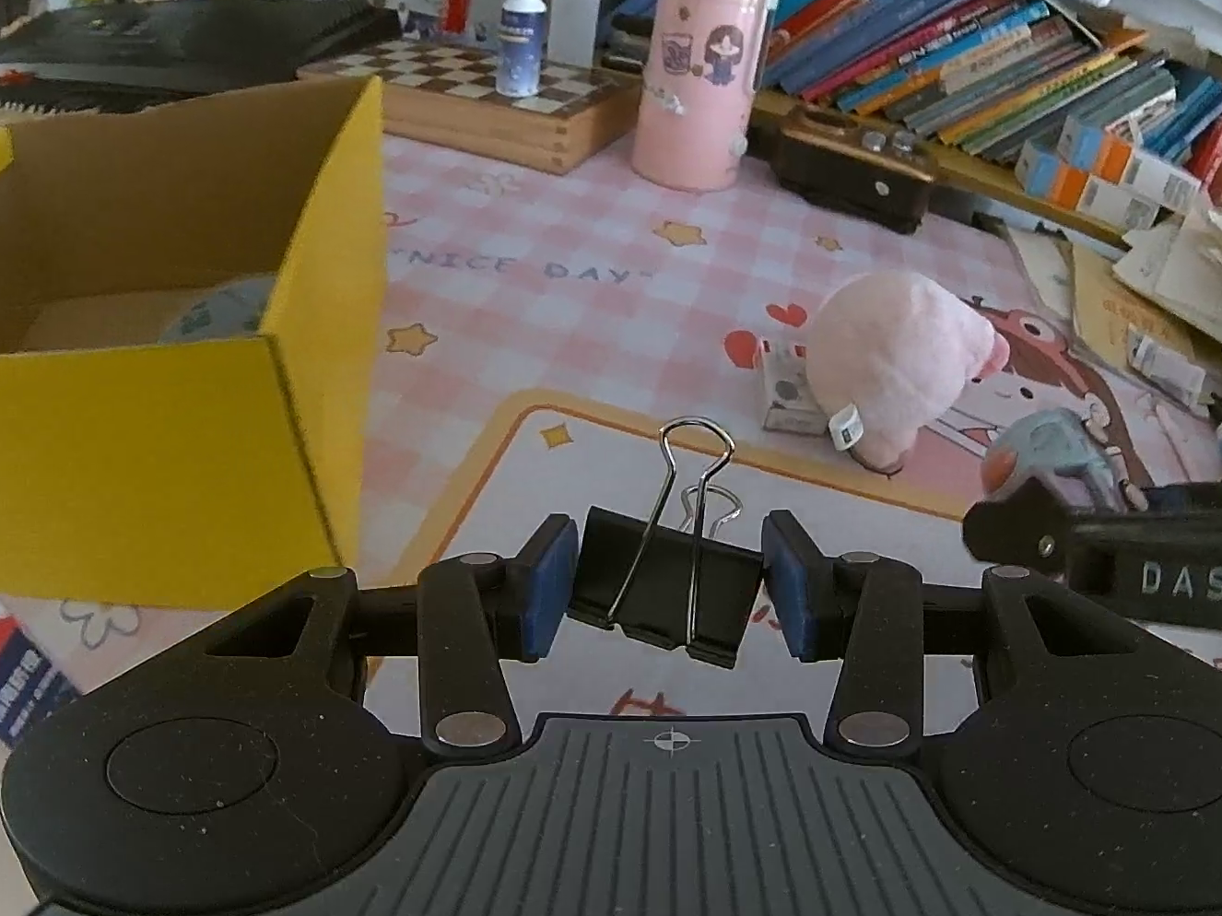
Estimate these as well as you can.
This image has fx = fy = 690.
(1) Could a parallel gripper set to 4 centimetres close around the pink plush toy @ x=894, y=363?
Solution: no
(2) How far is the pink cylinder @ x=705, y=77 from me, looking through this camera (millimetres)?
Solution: approximately 460 millimetres
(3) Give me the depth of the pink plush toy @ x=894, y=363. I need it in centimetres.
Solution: approximately 27.2 centimetres
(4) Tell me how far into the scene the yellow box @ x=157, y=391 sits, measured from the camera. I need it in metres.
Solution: approximately 0.133 metres
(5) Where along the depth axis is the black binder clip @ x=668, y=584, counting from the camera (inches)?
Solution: approximately 5.4 inches
